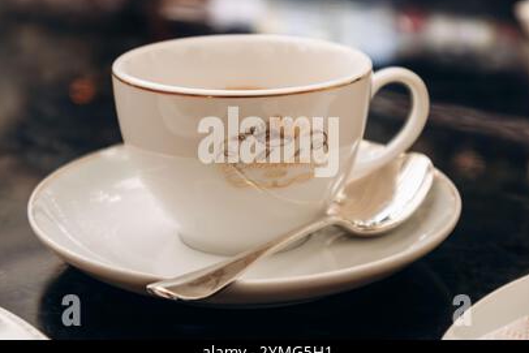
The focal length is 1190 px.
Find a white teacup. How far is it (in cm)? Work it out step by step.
Location: (256, 93)
Edges: (125, 142), (428, 111)
Size in pixels = √((428 - 125)² + (142 - 111)²) = 305 px
Physical size ≈ 10.7 cm
Distance from the camera = focal length · physical size / size in pixels = 1190 · 10.7 / 305 = 41.7 cm
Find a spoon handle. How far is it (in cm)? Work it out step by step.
Location: (228, 267)
Edges: (155, 295), (336, 218)
Size in pixels = √((336 - 155)² + (295 - 218)²) = 197 px
Physical size ≈ 6.3 cm
Distance from the camera = focal length · physical size / size in pixels = 1190 · 6.3 / 197 = 38.1 cm
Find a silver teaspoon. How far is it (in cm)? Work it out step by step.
Location: (349, 214)
Edges: (157, 295), (433, 172)
Size in pixels = √((433 - 157)² + (295 - 172)²) = 302 px
Physical size ≈ 11.3 cm
Distance from the camera = focal length · physical size / size in pixels = 1190 · 11.3 / 302 = 44.5 cm
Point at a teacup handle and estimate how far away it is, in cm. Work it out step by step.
Location: (411, 121)
Edges: (371, 171), (414, 73)
Size in pixels = √((414 - 371)² + (171 - 73)²) = 107 px
Physical size ≈ 4.2 cm
Distance from the camera = focal length · physical size / size in pixels = 1190 · 4.2 / 107 = 46.7 cm
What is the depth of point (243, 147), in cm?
39.6
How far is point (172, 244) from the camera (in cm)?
43.5
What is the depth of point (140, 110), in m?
0.411
